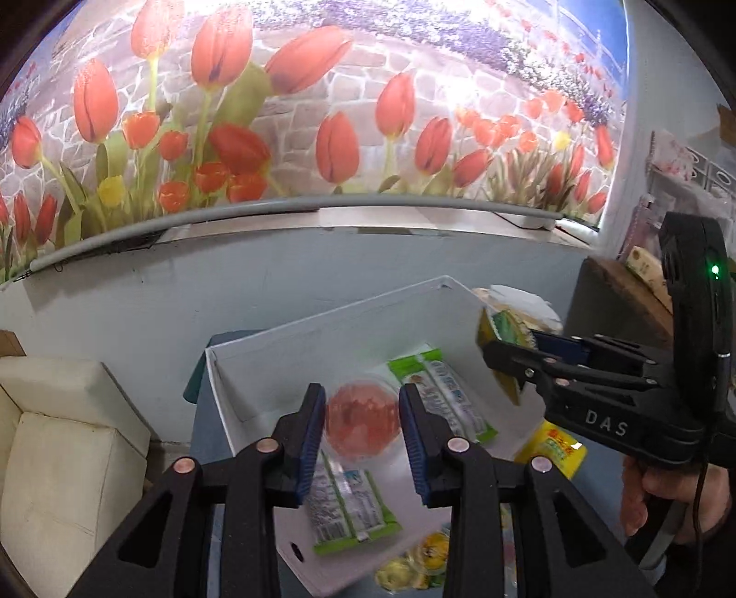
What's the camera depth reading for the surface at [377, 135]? 326 millimetres
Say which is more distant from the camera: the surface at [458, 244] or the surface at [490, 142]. the surface at [458, 244]
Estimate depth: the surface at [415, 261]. 477 millimetres
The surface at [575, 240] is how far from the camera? 577 millimetres
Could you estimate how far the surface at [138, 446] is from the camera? 547 millimetres
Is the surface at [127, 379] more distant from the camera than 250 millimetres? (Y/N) Y
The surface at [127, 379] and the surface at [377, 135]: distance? 742 millimetres
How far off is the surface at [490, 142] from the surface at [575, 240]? 421 millimetres
